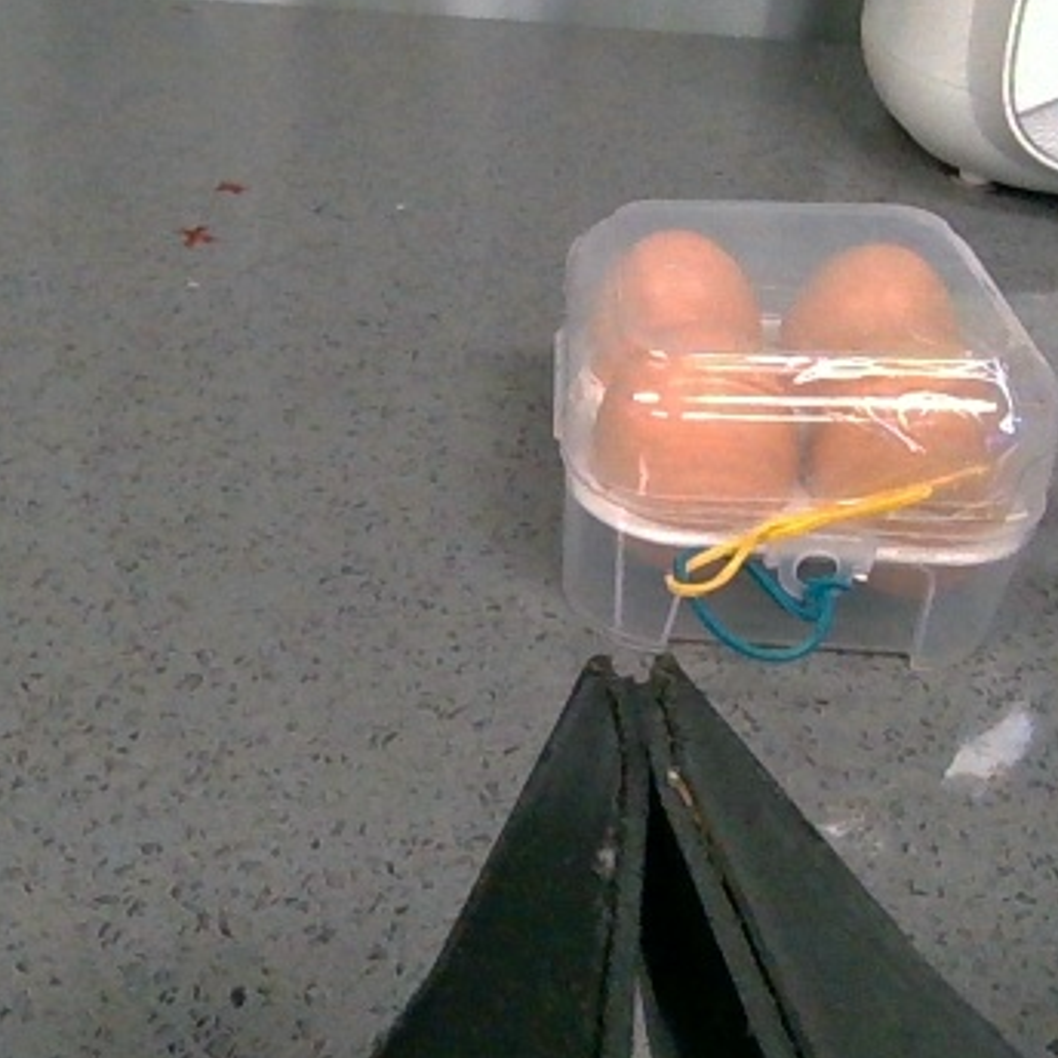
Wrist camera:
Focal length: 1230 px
1. Grasp planning: width of the brown egg at x=693, y=432? Don't use digits.
four centimetres
2. Estimate the true distance between the box at x=807, y=401 and the brown egg at x=693, y=432. Don't use digits.
two centimetres
3. Please report the distance between the lens and the brown egg at x=693, y=432. Don't use digits.
twenty-four centimetres
4. What's the distance to the box from the camera position? Don't use digits.
twenty-four centimetres
